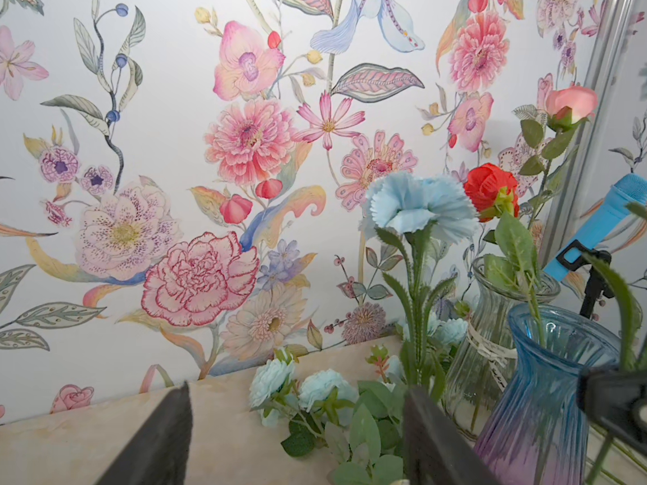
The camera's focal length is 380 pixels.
> The vase at (534, 439) is to the right of the end effector, true? Return a boolean.
True
> What advance is still needed to bring the fingertips level with the vase at (534, 439)? Reply in plain English.
About 158mm along the axis.
> To get the vase at (534, 439) straight ahead of the gripper, up or down in its camera view? Reply in plain English.
Needs to go down.
